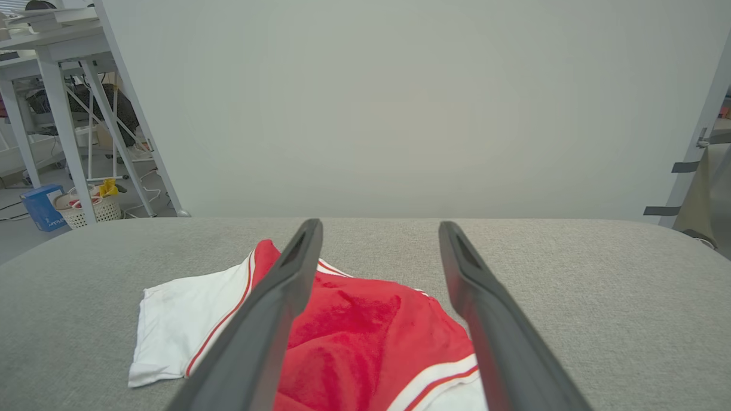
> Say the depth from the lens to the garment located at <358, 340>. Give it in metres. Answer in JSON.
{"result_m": 0.23}
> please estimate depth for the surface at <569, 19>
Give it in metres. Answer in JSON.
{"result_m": 0.45}
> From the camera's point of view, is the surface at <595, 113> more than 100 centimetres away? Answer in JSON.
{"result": false}
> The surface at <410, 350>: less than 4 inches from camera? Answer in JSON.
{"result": false}
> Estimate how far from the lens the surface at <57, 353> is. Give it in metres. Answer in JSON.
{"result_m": 0.27}
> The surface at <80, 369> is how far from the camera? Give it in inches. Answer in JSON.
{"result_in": 10}
